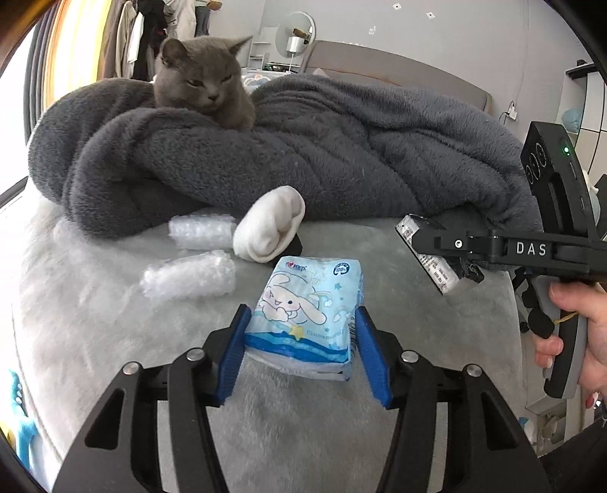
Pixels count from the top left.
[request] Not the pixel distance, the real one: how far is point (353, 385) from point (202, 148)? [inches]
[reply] 8.7
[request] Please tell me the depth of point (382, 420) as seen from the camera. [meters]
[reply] 0.106
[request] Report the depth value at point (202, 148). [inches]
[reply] 7.2
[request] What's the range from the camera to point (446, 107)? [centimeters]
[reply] 24.9
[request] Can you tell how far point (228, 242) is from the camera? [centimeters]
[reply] 19.4
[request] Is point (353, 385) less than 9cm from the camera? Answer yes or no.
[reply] no
